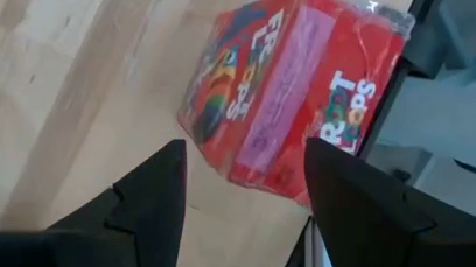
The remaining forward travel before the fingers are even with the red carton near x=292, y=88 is 0.019 m.
